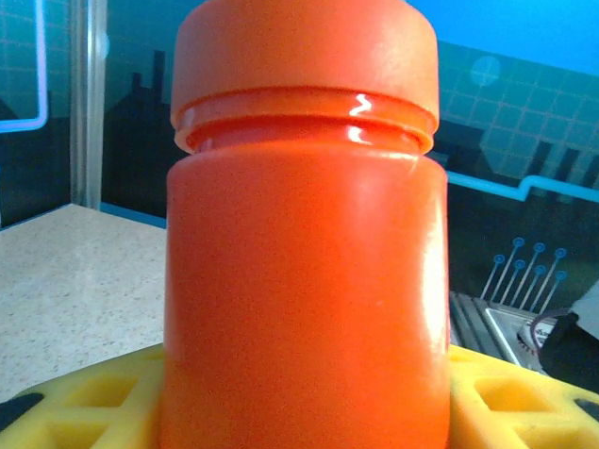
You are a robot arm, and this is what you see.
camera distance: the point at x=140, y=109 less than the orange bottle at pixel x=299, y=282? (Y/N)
N
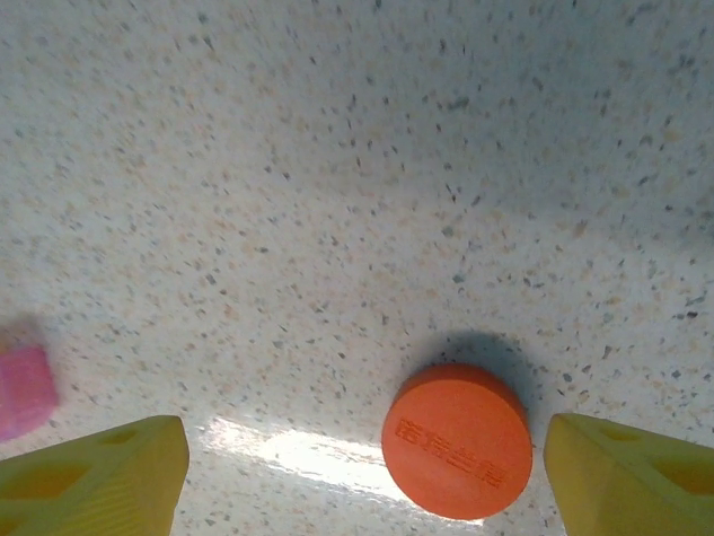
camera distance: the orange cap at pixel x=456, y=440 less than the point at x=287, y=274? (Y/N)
Y
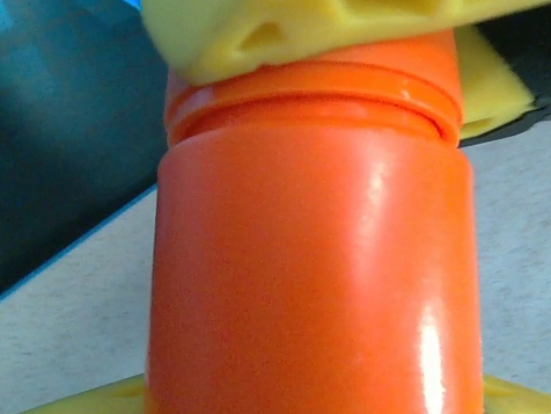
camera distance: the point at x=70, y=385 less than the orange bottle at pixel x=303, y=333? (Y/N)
N
